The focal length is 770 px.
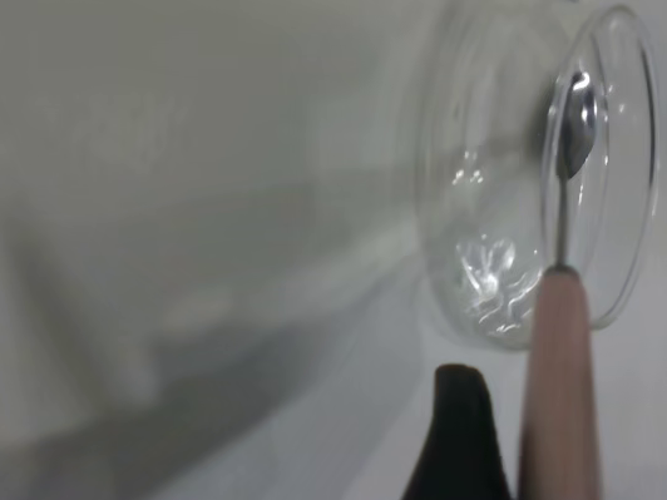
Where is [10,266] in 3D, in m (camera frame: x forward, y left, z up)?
(0.093, 0.038, -0.002)

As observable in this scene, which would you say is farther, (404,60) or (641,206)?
(641,206)

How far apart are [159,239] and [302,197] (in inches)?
1.21

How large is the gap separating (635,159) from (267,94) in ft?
0.62

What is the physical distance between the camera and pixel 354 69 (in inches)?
5.54

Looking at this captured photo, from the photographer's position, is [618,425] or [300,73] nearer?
[300,73]

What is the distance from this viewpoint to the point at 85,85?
0.324 feet

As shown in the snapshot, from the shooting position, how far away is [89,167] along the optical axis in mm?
100

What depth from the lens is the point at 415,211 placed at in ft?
0.53

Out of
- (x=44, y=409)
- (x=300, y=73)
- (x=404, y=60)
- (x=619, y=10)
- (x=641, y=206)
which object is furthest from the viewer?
(x=641, y=206)

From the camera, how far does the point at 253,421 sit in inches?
5.07

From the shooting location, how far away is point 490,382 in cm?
19.8

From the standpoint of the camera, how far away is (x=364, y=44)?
14.2 cm

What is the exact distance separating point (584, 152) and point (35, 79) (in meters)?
0.18

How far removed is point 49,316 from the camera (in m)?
0.10

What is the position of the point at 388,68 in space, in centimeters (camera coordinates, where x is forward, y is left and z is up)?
(14.9, -1.1, 3.5)

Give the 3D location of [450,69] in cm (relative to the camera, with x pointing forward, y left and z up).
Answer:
(16.6, -2.5, 3.9)

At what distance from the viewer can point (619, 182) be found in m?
0.26

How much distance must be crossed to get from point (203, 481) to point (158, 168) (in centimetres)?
4.9

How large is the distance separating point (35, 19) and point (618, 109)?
0.21m

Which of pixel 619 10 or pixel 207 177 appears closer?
pixel 207 177

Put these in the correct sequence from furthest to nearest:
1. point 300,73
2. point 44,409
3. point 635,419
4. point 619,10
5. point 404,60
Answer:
point 635,419 > point 619,10 > point 404,60 > point 300,73 > point 44,409

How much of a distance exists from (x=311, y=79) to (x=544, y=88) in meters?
0.09
